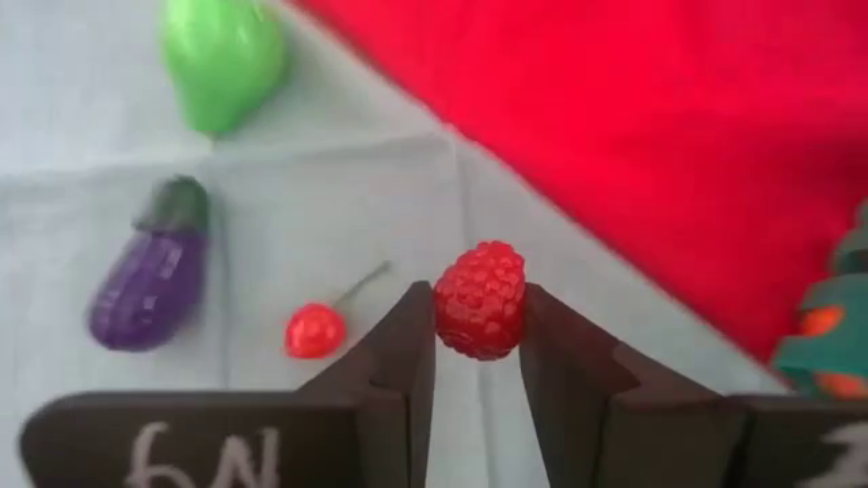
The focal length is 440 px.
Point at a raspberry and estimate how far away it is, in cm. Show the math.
Location: (478, 298)
Edge pixels: (480, 241), (480, 359)
Size in the image = 359 - 241 = 118 px
True size ≈ 2.8 cm
Depth = focal length · true size / size in the image = 440 · 2.8 / 118 = 10.4 cm
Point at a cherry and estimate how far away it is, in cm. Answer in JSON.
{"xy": [315, 330], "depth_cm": 17.4}
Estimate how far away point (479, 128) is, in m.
0.201
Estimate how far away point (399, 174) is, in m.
0.201
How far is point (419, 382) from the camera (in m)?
0.073
